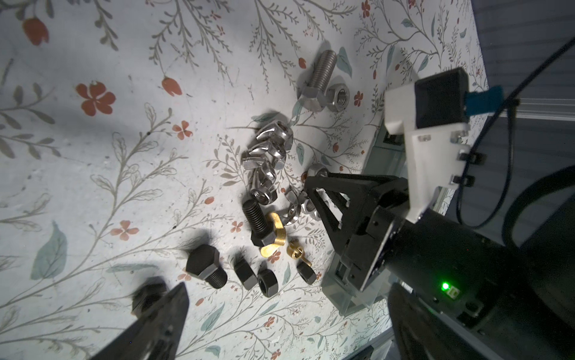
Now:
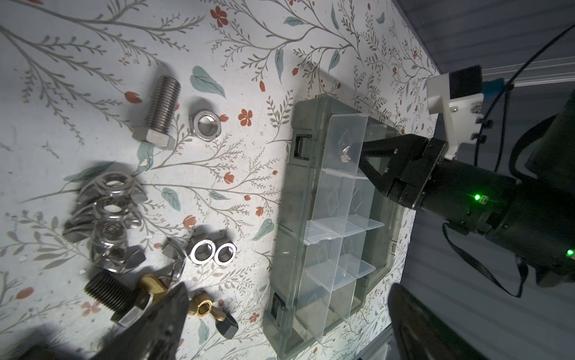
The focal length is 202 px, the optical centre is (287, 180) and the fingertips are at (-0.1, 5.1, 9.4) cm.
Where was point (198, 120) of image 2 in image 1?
[339, 92]
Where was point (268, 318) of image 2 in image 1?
[330, 278]
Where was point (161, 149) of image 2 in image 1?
[307, 110]
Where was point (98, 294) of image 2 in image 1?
[251, 215]
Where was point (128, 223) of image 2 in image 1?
[277, 164]
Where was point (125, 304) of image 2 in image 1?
[265, 229]
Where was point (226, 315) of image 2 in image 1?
[310, 263]
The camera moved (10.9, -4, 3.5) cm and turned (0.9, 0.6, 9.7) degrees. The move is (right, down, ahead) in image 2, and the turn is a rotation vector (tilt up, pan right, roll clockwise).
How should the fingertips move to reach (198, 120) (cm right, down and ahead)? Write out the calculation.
Match in image 1: (339, 92)
Lens distortion: small
Without the rotation = (339, 92) rotated by (-0.9, -0.6, -9.7) degrees = (321, 89)
Disparity in x = 321 - 198 = 123 px
Pixels from centre = 321 - 287 = 34 px
Depth = (focal length × move right - pixels from centre × move ahead) / disparity = (202 × 10.9 - 34 × 3.5) / 123 = (2201.8 - 119) / 123 = 2082.8 / 123 = 16.9 cm
Right of the camera ≈ -7.5 cm
Down from the camera ≈ -4.7 cm
From the fingertips = (right, down, depth) - fingertips = (-7.5, -4.7, 16.9) - (-0.1, 5.1, 9.4) = (-7.4, -9.8, 7.5) cm
Between the fingers? no
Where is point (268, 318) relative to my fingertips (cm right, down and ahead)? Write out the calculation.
Match in image 1: (330, 278)
Lens distortion: small
Without the rotation = (330, 278) rotated by (-0.9, -0.6, -9.7) degrees = (344, 273)
Disparity in x = 344 - 268 = 76 px
Pixels from centre = 344 - 287 = 57 px
Depth = (focal length × move right - pixels from centre × move ahead) / disparity = (202 × 10.9 - 57 × 3.5) / 76 = (2201.8 - 199.5) / 76 = 2002.3 / 76 = 26.3 cm
Right of the camera ≈ -2.6 cm
Down from the camera ≈ 16.7 cm
From the fingertips = (right, down, depth) - fingertips = (-2.6, 16.7, 26.3) - (-0.1, 5.1, 9.4) = (-2.5, 11.6, 16.9) cm
Between the fingers? no
